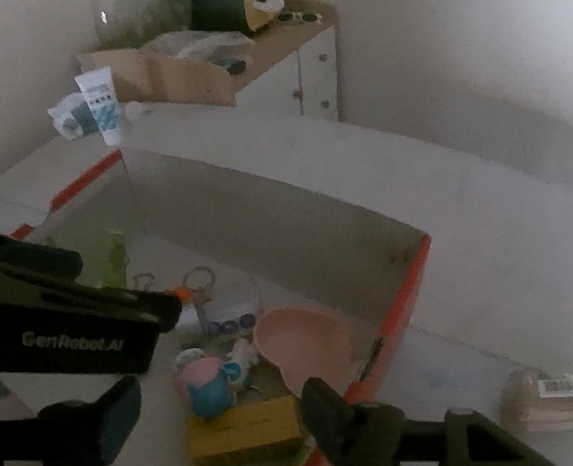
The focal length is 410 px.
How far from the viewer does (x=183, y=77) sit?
656mm

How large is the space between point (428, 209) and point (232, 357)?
0.273 m

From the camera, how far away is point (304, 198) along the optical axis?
0.293 meters

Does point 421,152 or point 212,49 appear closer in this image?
point 421,152

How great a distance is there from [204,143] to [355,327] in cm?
35.6

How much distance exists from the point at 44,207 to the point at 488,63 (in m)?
1.076

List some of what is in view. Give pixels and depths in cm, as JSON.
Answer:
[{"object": "pink bowl", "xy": [308, 346], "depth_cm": 28.3}, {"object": "yellow block", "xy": [246, 433], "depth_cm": 23.1}, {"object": "pink-and-blue toy", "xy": [210, 383], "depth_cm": 23.8}]

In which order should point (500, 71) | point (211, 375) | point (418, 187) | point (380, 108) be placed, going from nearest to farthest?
point (211, 375) < point (418, 187) < point (500, 71) < point (380, 108)

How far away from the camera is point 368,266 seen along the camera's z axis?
294 millimetres

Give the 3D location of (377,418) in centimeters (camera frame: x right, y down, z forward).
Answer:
(2.3, 4.3, 9.0)

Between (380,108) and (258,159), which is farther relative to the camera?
(380,108)

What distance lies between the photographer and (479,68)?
0.984 m

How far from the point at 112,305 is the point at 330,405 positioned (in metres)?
0.074

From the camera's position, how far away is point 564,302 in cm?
34.0

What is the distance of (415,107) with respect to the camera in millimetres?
1143

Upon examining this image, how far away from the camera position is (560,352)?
30.0cm

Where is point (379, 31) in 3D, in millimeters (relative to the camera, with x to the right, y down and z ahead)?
(270, -559, 1040)

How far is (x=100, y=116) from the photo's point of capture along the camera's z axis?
0.556 m
